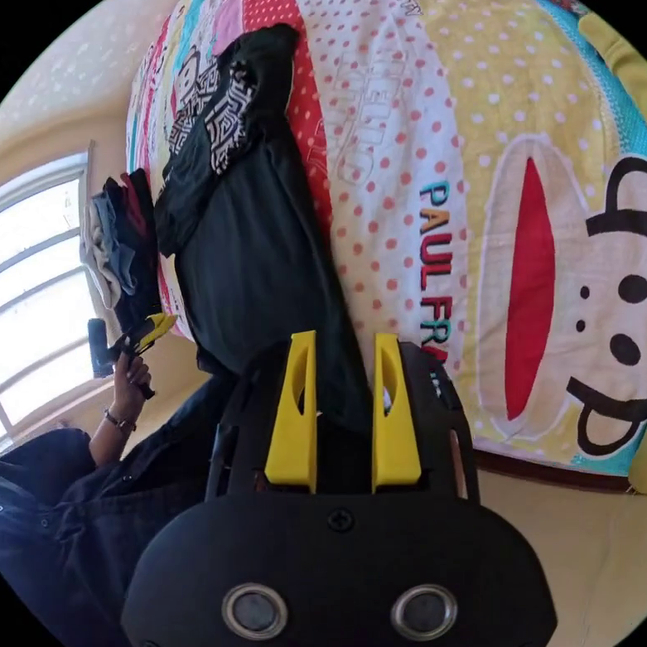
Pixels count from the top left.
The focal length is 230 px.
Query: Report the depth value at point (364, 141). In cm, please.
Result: Approx. 12.9 cm
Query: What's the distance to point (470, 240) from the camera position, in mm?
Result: Approx. 106 mm
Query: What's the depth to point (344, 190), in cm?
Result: Approx. 14.9 cm
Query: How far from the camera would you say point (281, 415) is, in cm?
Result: Approx. 7.5 cm
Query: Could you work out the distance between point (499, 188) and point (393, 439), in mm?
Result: Approx. 129 mm
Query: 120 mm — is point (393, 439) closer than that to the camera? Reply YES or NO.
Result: YES
